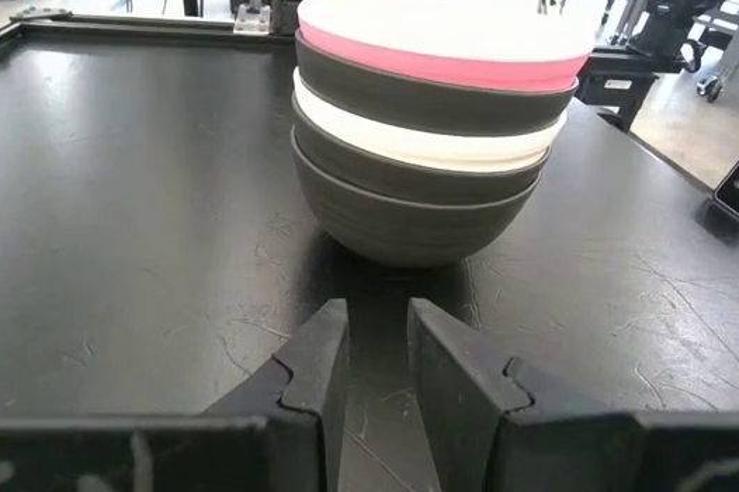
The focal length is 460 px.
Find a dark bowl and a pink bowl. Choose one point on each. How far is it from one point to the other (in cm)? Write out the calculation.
Dark bowl: at (401, 100), depth ≈ 20.4 cm
Pink bowl: at (526, 63), depth ≈ 19.1 cm
Offset in the image plane ≈ 5.2 cm
Depth offset = 20.4 − 19.1 = 1.3 cm
Straight-line distance = √(offset in the image plane² + depth offset²) = √(5.2² + 1.3²) = 5.4 cm
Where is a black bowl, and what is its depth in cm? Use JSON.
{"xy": [416, 183], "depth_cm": 21.9}
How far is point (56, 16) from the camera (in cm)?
66.6
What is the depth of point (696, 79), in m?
3.821
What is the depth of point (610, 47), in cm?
76.8
